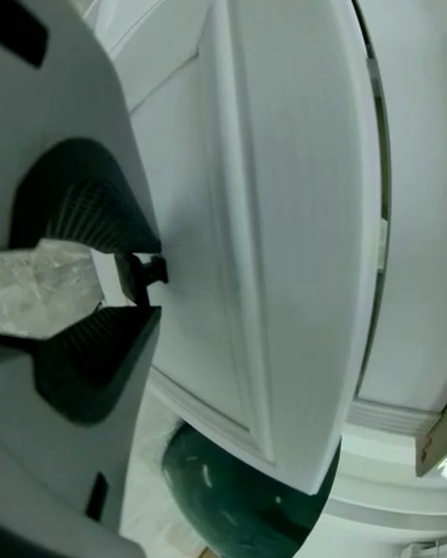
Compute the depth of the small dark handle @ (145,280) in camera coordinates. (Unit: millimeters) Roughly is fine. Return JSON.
{"estimate_mm": 107}

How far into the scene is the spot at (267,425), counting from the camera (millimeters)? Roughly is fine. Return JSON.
{"estimate_mm": 98}

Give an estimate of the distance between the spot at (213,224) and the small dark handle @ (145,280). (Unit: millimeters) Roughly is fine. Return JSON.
{"estimate_mm": 49}

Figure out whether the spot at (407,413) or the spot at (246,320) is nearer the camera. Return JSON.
{"estimate": "spot at (246,320)"}

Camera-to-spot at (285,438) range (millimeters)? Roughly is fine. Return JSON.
{"estimate_mm": 93}

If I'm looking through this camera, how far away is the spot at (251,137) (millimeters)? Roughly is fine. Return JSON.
{"estimate_mm": 62}

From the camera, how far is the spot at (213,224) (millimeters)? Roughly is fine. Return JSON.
{"estimate_mm": 88}

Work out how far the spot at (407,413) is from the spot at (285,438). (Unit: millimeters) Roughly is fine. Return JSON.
{"estimate_mm": 150}

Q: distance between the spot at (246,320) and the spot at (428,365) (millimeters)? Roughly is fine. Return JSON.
{"estimate_mm": 161}

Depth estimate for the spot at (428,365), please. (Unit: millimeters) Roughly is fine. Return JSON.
{"estimate_mm": 100}

